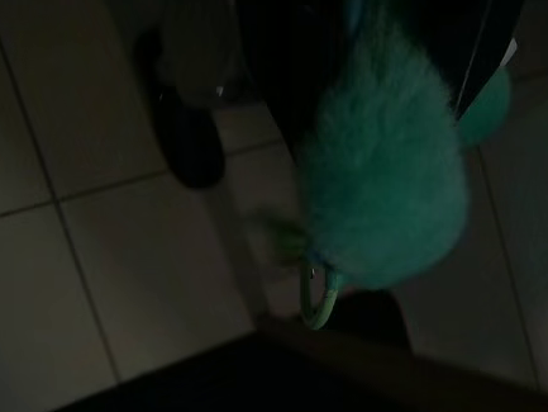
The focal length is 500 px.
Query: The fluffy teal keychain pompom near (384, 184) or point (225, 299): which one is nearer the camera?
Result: the fluffy teal keychain pompom near (384, 184)
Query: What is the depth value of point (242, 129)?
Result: 0.651 m
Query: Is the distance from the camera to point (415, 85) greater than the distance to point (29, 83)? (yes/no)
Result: no
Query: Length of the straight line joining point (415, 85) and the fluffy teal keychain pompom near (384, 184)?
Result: 0.014 m
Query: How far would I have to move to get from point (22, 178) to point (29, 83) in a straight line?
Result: 0.107 m
